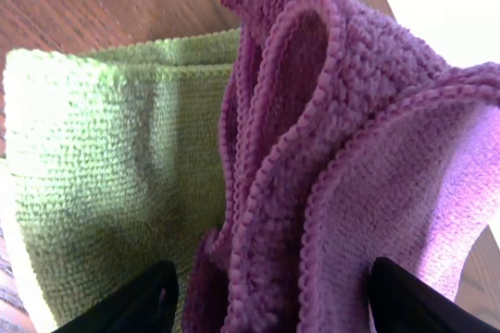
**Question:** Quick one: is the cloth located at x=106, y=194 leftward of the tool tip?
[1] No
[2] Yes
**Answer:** 2

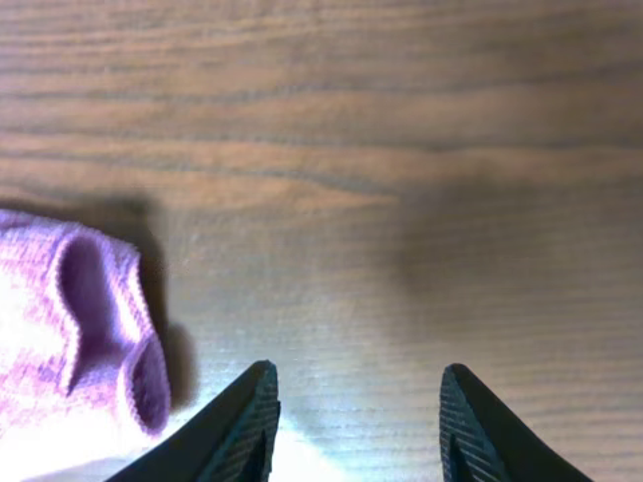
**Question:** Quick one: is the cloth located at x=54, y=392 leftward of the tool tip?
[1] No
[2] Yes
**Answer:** 2

